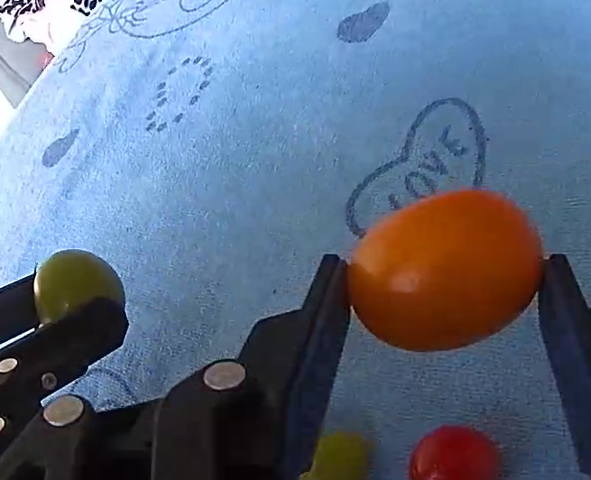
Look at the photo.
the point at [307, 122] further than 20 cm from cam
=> Yes.
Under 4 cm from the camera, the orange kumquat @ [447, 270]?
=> No.
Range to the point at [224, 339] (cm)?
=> 23.9 cm.
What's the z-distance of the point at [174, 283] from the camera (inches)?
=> 10.5 in.
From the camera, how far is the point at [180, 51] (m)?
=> 0.385 m.
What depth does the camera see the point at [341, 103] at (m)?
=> 0.284 m.
